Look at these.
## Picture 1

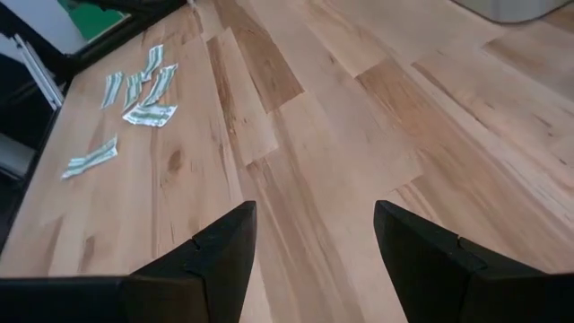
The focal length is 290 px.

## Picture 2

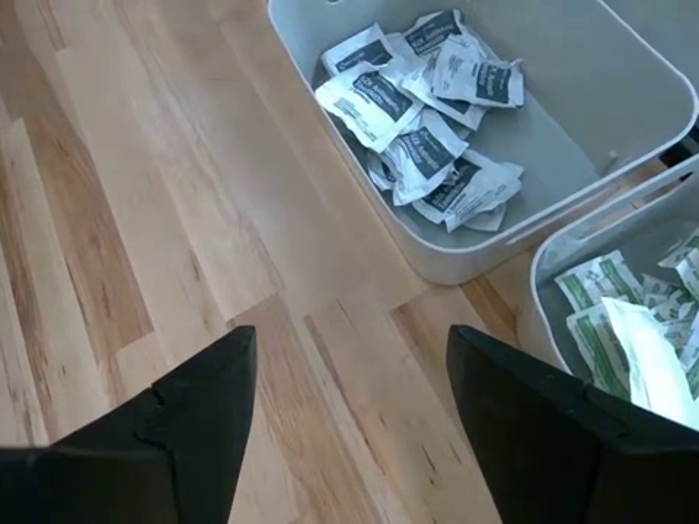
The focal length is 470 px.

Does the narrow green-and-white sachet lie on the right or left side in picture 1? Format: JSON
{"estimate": "left"}
